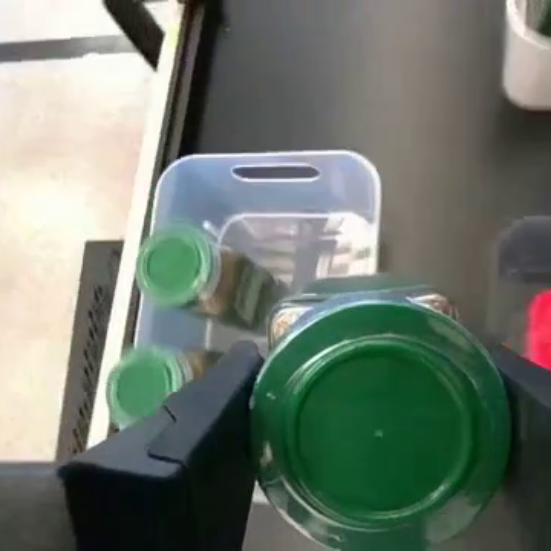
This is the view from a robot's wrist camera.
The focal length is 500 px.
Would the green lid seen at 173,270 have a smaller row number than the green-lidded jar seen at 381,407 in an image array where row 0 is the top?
Yes
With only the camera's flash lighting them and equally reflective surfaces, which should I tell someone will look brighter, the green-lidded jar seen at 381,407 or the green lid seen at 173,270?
The green-lidded jar
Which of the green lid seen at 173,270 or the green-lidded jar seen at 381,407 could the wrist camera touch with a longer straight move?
The green lid
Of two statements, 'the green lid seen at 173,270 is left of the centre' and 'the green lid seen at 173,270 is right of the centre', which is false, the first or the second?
The second
